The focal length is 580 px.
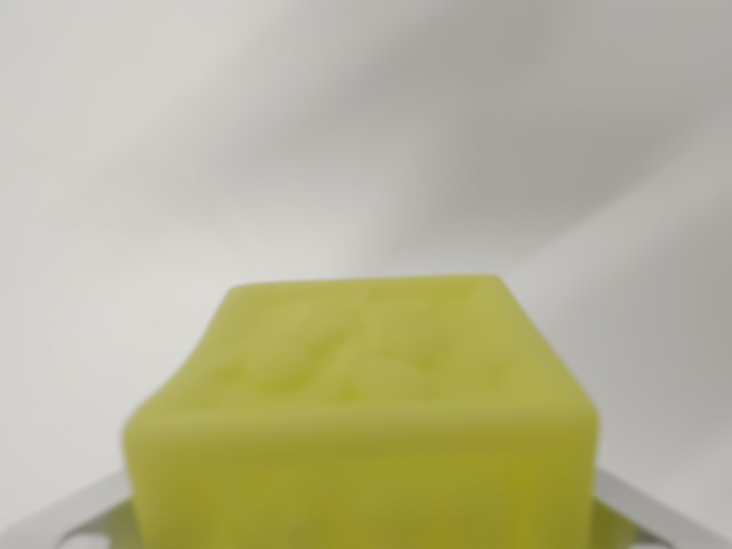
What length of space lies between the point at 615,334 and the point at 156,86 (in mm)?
201

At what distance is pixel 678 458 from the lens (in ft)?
0.830

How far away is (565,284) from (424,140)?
0.080 meters

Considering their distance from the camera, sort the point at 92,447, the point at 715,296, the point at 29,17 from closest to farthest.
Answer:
the point at 29,17 < the point at 715,296 < the point at 92,447

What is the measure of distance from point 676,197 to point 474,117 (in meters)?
0.083

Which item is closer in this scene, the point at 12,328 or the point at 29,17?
the point at 29,17

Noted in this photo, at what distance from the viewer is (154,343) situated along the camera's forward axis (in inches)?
9.42

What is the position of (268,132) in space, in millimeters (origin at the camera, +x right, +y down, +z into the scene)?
(-39, -53, 214)

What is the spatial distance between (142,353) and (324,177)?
0.106m

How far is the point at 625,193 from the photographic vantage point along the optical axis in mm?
219

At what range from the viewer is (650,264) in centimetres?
22.7

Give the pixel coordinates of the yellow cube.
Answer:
(364, 400)

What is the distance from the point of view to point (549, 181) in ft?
0.715

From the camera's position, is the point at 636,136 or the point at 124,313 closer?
the point at 636,136

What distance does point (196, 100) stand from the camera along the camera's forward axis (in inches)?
8.29

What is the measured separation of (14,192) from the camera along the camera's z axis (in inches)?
8.73

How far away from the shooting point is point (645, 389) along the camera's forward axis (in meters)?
0.243

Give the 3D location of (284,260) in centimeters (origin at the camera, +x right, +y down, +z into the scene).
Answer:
(-3.6, -0.6, 22.8)
